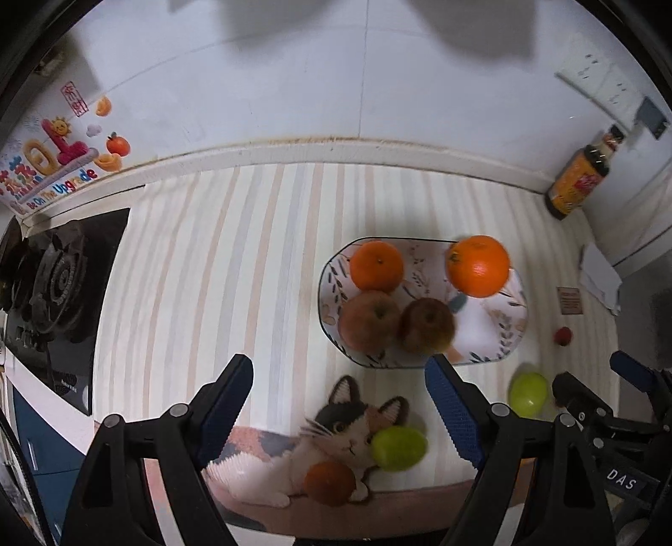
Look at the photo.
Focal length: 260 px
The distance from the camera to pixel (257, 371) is 284mm.
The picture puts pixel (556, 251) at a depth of 345mm.
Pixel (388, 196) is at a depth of 377mm.
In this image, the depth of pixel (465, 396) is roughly 78mm.
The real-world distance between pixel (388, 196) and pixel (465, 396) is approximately 340mm.
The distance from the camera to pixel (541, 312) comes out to 304mm.
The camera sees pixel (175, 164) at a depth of 379mm.
